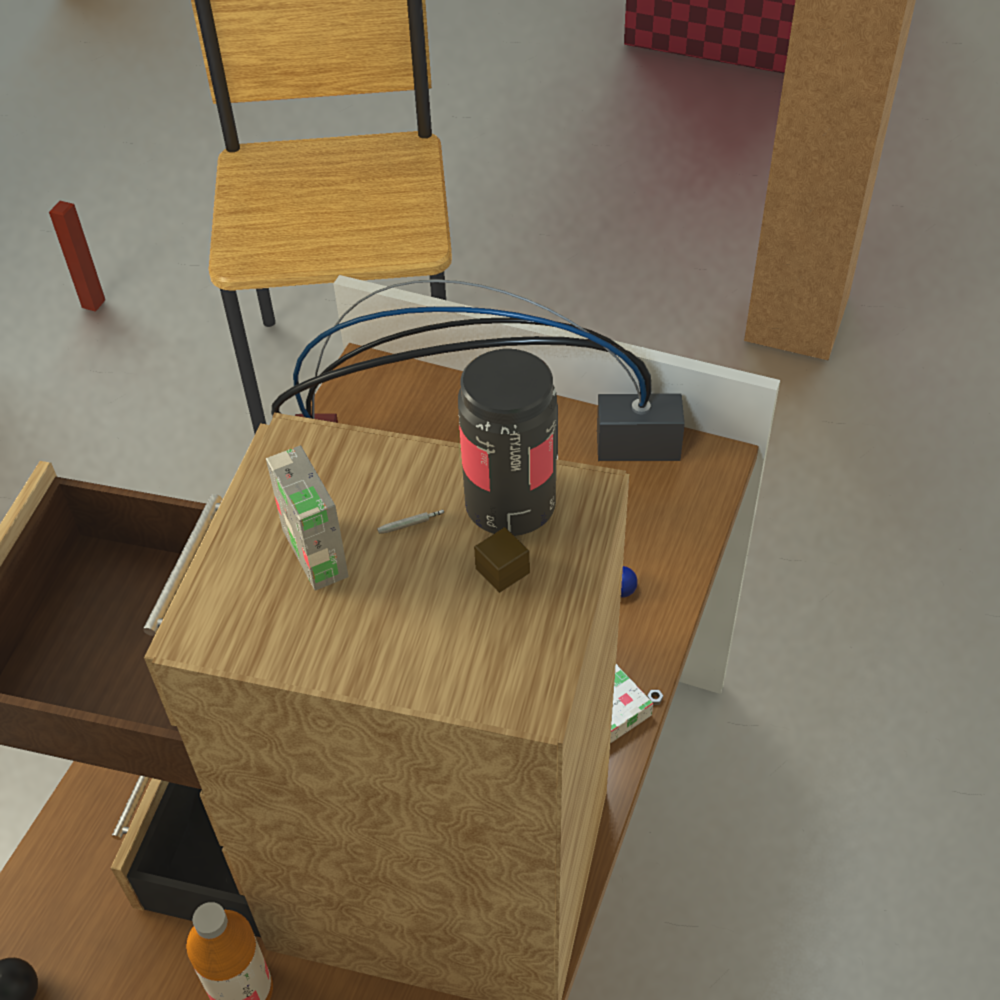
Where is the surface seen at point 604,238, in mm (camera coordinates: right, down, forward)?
(246, -616, 3172)

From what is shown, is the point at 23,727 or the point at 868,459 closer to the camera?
the point at 23,727

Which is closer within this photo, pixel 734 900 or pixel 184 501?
pixel 184 501

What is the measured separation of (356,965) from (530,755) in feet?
1.77

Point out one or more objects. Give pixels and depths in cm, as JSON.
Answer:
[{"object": "jar", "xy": [508, 440], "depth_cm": 98.6}, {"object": "block", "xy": [502, 559], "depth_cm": 102.5}]

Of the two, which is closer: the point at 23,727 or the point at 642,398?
the point at 23,727

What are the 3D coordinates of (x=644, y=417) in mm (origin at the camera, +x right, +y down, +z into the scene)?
(194, -111, 1806)

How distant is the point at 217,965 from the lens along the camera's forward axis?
1275 millimetres

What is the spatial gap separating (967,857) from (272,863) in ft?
4.38

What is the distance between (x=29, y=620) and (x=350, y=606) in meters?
0.43

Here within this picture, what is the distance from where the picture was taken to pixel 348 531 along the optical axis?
1.09 meters

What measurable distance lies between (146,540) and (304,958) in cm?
47.0

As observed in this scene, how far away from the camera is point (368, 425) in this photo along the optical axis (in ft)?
6.29

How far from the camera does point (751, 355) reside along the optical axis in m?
2.90

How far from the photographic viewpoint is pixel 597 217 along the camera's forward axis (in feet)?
10.57

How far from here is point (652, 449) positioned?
6.031 ft

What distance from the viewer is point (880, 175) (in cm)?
330.1

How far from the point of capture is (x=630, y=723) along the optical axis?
157.2 cm
